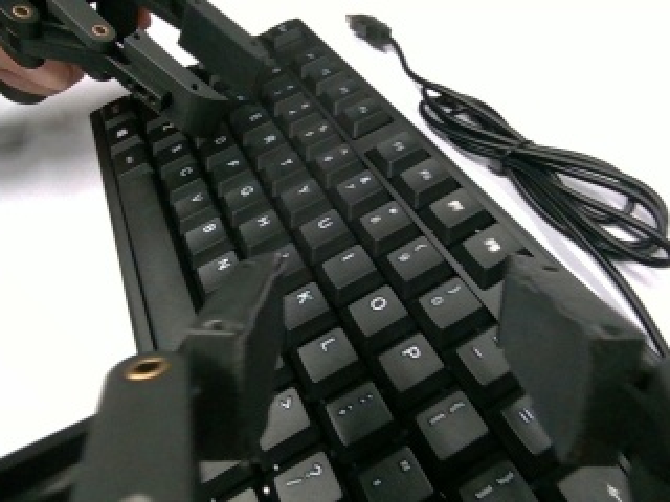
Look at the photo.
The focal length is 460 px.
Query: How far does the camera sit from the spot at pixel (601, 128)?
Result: 7.5 in, roughly.
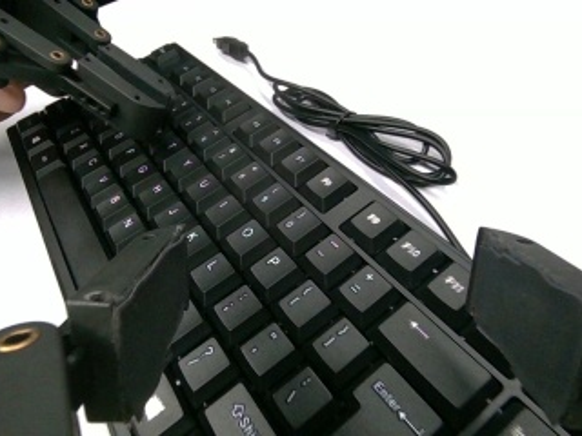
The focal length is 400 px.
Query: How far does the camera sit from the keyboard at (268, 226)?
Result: 6.5 in, roughly.
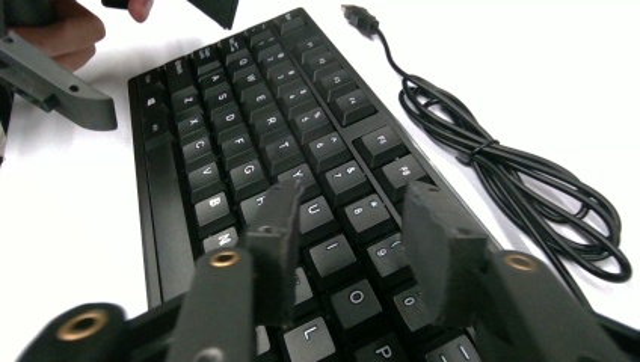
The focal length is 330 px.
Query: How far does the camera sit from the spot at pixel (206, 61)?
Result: 8.2 in, roughly.
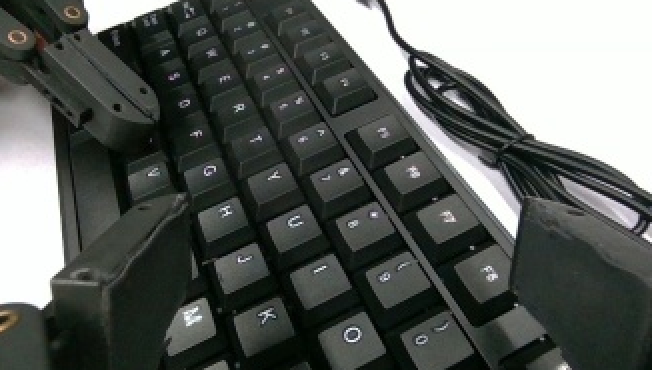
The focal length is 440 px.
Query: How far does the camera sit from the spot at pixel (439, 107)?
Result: 6.8 in, roughly.
